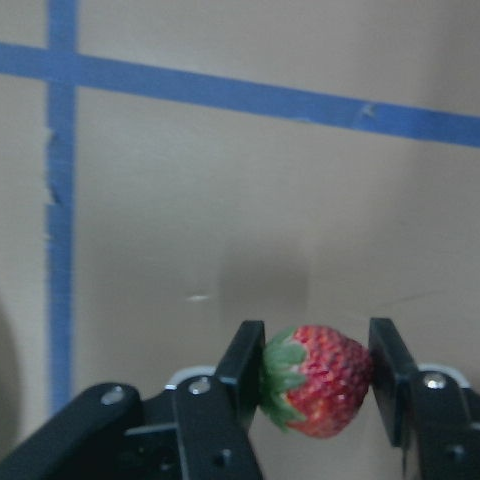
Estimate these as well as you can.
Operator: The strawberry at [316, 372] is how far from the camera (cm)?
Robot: 13.1 centimetres
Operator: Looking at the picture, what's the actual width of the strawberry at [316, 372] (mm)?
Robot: 31 millimetres
